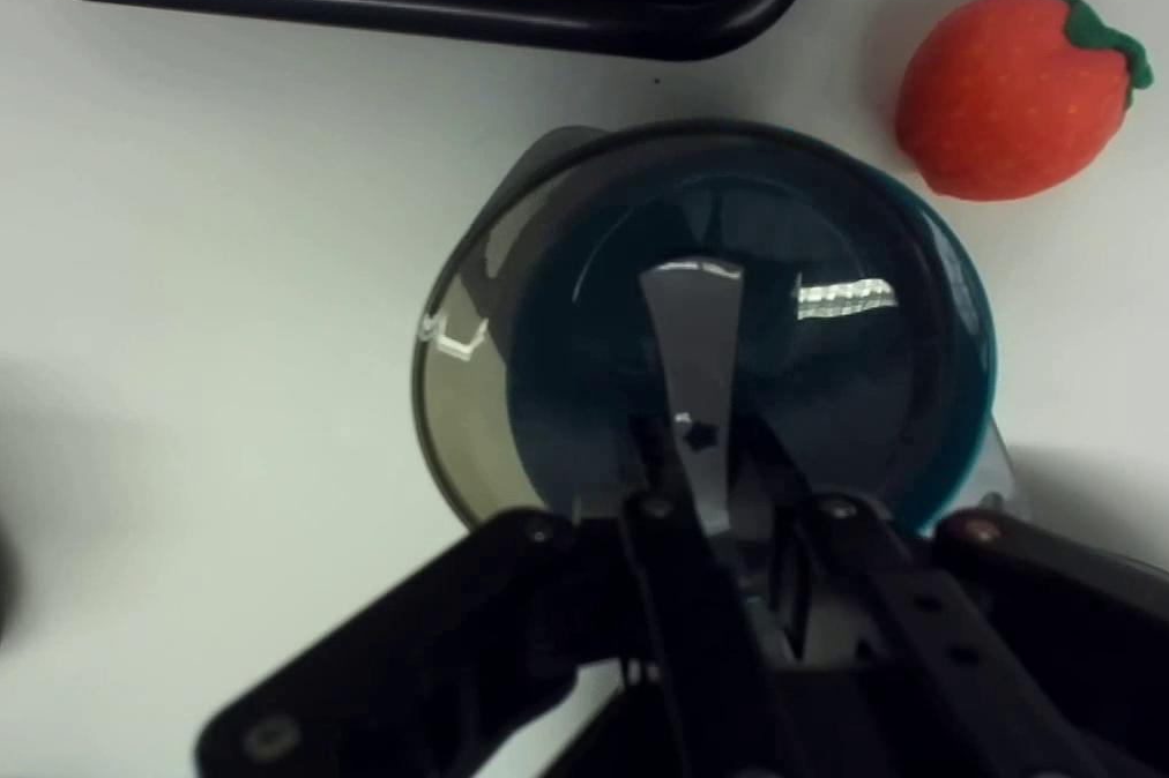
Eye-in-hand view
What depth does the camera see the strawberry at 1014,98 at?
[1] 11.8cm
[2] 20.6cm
[2] 20.6cm

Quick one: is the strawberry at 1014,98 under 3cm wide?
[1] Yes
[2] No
[2] No

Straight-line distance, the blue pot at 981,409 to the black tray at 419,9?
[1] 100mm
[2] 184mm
[2] 184mm

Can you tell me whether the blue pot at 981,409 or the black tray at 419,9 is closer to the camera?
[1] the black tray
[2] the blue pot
[2] the blue pot

